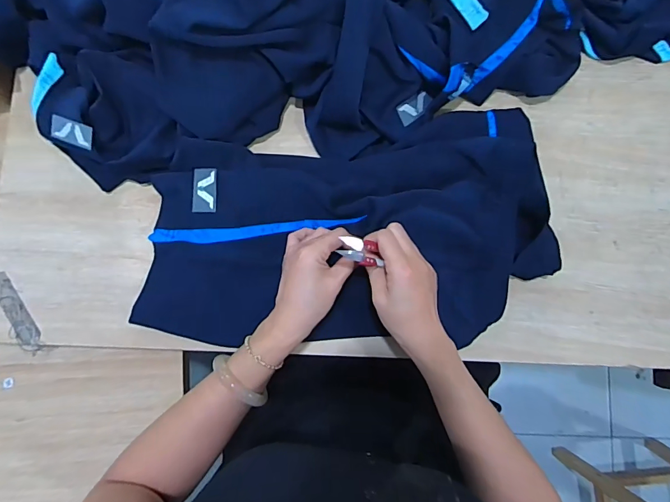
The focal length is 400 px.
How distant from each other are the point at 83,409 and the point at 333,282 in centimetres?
38.4

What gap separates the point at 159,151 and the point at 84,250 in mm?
166

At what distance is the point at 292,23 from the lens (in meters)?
0.448

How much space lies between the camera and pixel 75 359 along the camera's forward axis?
542 millimetres

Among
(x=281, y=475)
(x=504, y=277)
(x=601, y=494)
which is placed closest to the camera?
(x=281, y=475)

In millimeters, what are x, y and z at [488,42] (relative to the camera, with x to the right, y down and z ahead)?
(194, -264, 501)

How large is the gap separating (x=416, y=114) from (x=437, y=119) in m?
0.029

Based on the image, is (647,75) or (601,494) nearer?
(647,75)

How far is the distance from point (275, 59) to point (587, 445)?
53.72 inches

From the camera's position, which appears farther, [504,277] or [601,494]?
[601,494]

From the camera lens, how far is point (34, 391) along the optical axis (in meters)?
0.540

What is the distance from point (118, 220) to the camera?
1.749 ft

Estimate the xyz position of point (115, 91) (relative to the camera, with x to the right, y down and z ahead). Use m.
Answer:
(-0.265, -0.193, 0.500)

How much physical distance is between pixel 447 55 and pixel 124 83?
1.276ft

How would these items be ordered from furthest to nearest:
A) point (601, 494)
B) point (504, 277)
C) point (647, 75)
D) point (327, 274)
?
point (601, 494) > point (647, 75) > point (504, 277) > point (327, 274)

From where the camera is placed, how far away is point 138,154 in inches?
19.37

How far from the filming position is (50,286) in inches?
20.54

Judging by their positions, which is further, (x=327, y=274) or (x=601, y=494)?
(x=601, y=494)

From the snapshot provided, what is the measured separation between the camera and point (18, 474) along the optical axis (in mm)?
527

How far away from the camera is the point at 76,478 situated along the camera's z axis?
0.527m

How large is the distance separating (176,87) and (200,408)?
1.217 ft

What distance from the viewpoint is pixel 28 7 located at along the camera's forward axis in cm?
48.0

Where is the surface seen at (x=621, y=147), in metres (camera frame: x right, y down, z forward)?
(0.400, -0.145, 0.544)
